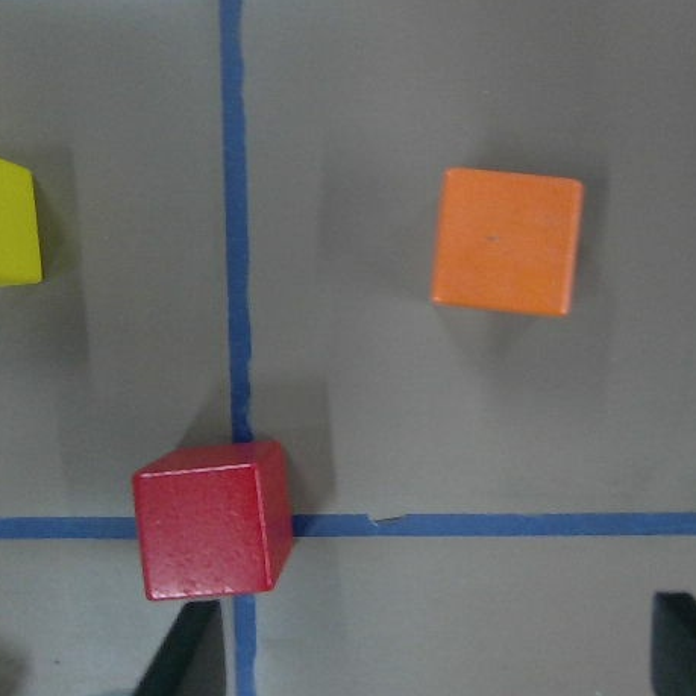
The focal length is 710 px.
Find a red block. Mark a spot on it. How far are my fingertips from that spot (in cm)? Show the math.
Where the fingertips would meet: at (432, 611), depth: about 16.0 cm
Red block: at (214, 516), depth: about 26.4 cm
Ahead = object depth - fingertip depth = 26.4 - 16.0 = 10.4 cm
Right of the fingertips: about -7.4 cm
Down from the fingertips: about 0.2 cm
Distance = sqrt(ahead^2 + right^2 + down^2) = sqrt(10.4^2 + (-7.4)^2 + 0.2^2) = 12.8 cm
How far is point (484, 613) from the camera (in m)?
0.309
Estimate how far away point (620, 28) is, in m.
0.292
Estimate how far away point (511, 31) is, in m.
0.294
